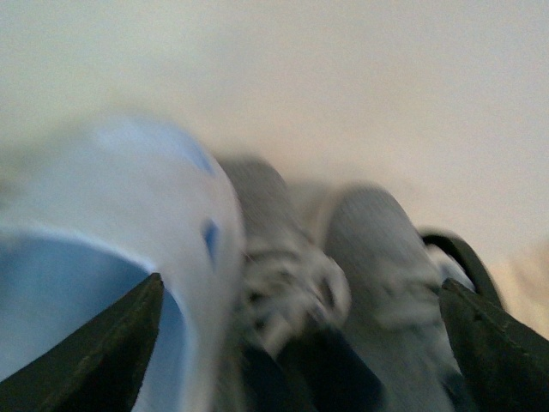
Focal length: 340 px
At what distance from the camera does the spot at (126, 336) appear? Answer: 0.077 metres
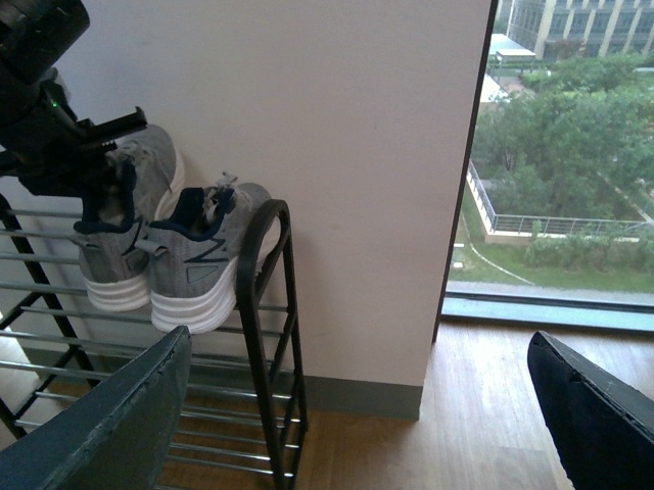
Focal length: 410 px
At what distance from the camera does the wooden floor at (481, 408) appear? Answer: 0.913 metres
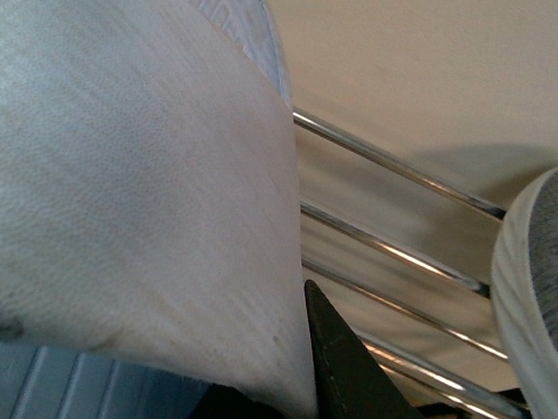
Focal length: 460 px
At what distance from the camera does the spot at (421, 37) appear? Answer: 0.269 metres
